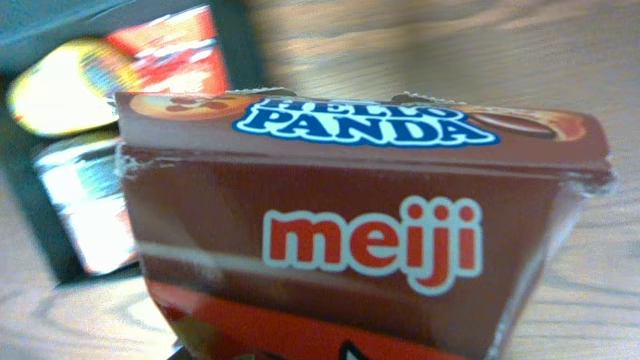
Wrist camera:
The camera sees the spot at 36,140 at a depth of 25.1cm.
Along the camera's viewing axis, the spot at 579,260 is 27.1cm out.
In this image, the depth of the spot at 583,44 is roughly 22.8cm.
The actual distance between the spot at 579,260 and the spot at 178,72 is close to 35.1cm.
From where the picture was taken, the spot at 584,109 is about 23.9cm away.
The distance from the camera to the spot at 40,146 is 25.3cm.
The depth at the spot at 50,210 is 25.4cm.
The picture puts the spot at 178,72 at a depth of 22.4cm.
